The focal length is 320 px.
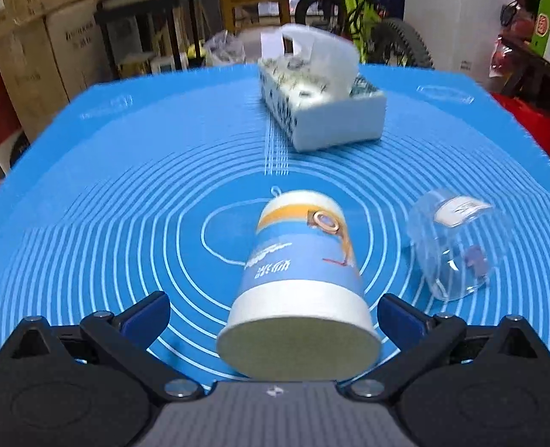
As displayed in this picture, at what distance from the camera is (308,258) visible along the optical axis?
0.128m

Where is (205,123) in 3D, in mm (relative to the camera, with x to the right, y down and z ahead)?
(-75, -107, 327)

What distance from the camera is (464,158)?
0.271m

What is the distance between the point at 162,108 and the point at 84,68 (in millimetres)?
472

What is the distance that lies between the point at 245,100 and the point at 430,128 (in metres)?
0.216

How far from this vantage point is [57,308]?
0.179 m

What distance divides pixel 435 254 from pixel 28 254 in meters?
0.319

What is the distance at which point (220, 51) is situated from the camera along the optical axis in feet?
4.479

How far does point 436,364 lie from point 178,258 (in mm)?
174

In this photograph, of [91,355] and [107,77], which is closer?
[91,355]

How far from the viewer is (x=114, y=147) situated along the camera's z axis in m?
0.310

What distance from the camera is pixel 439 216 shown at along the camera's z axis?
0.515 ft

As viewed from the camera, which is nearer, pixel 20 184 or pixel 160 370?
pixel 160 370

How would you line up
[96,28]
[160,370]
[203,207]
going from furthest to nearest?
[96,28] → [203,207] → [160,370]

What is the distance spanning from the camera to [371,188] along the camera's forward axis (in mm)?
246

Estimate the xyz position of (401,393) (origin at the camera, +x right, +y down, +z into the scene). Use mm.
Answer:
(28, 38, 59)

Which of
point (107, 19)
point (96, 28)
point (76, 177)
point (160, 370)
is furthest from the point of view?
point (96, 28)

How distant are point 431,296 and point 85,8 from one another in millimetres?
865

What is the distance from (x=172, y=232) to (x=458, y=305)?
0.658ft

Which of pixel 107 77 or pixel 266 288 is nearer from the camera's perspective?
pixel 266 288

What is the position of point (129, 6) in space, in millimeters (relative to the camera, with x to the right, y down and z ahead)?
(-314, -466, 517)

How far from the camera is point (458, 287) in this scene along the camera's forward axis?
7.03 inches

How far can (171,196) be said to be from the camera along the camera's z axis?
0.250 m
